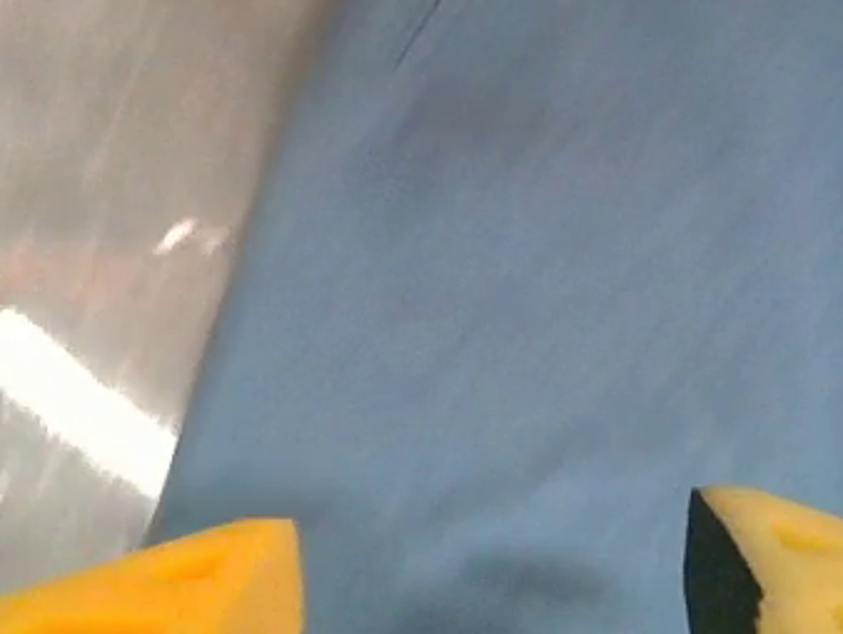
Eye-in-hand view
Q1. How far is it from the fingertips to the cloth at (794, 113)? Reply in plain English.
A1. roughly 115 mm

